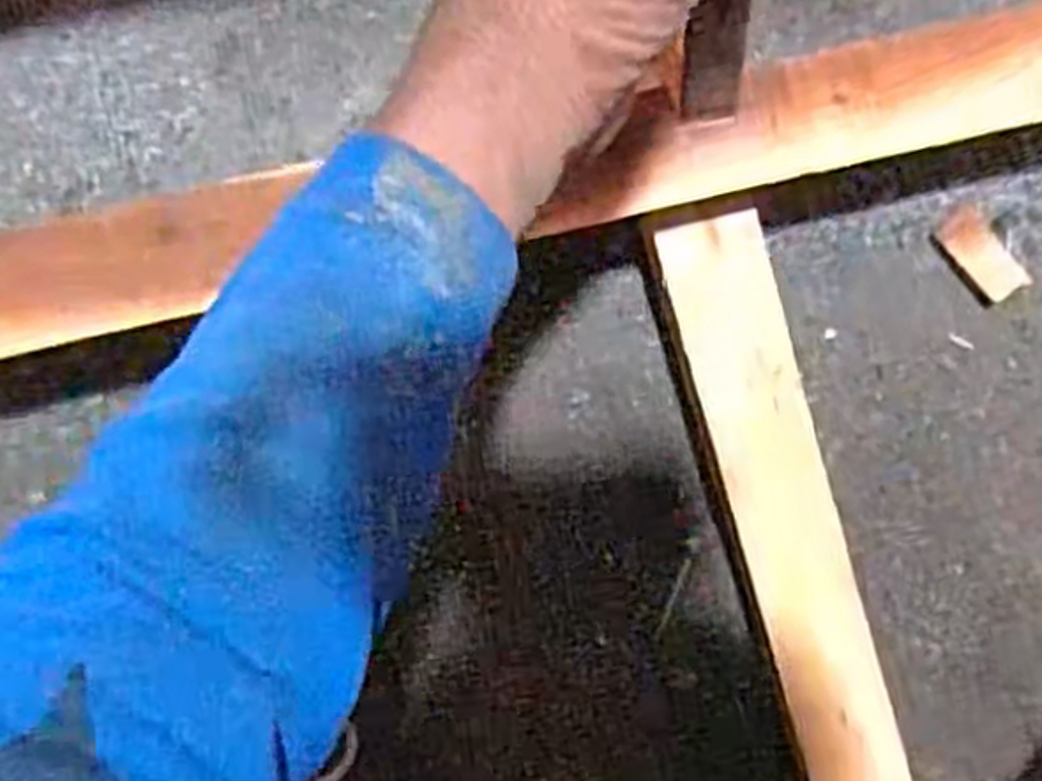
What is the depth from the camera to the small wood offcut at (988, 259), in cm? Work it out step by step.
Opposite edges: (949, 212), (1010, 297)
Actual span across the view ≈ 4.8 cm
Span in the image = √((1010 - 949)² + (297 - 212)²) = 105 px
Focal length ≈ 1170 px
Distance = focal length × actual span / span in the image = 1170 × 4.8 / 105 = 53.5 cm
